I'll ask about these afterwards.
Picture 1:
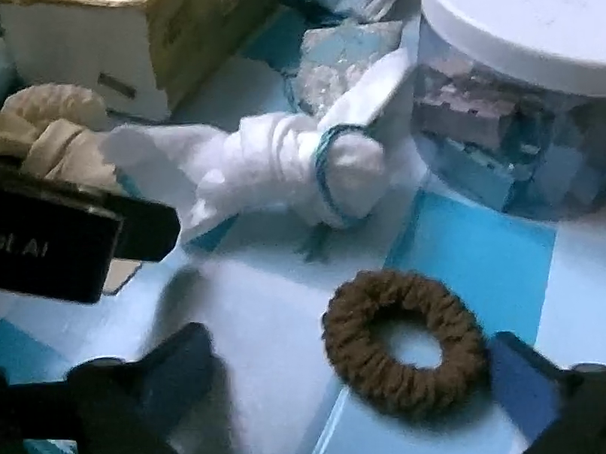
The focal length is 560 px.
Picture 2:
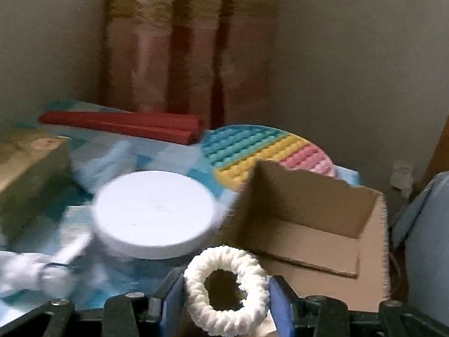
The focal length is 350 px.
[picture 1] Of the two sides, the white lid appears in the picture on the right.
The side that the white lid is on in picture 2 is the left.
